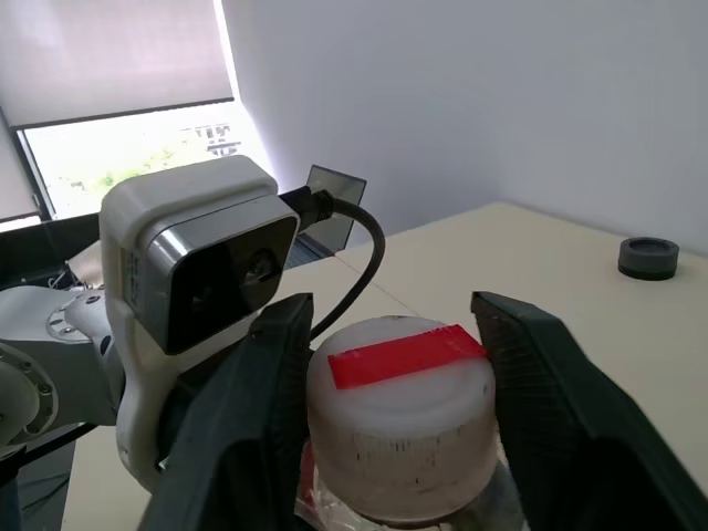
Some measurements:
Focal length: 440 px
Measured from the camera, the point at 356,392 is 3in away.
Measured from the camera, the cap at 401,415 is 3in away.
Measured from the camera, the point at 424,373 is 3in away.
Measured from the camera, the point at 106,248 is 4in away.
Measured from the camera, the point at 340,410 is 3in away.
Measured from the camera, the point at 382,387 is 3in away.
